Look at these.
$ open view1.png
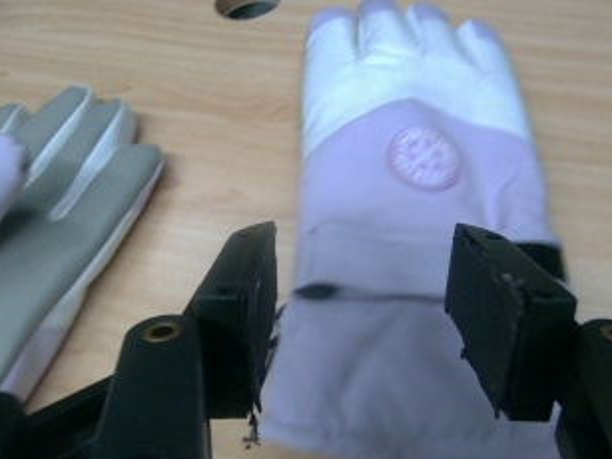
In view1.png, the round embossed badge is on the right.
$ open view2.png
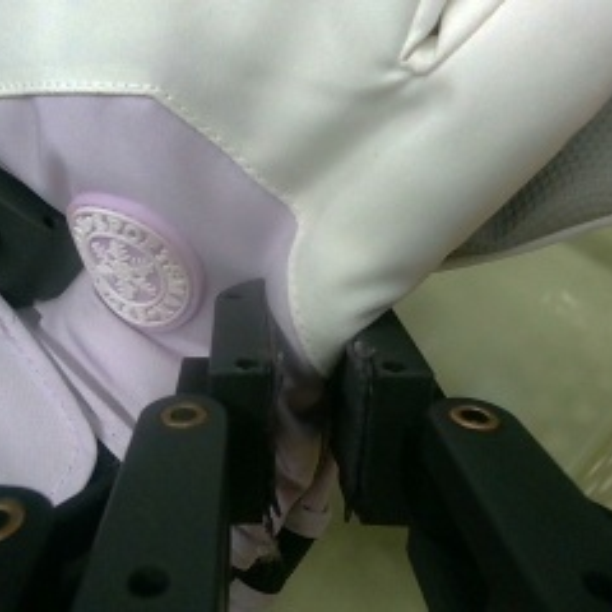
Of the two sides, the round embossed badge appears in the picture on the left.
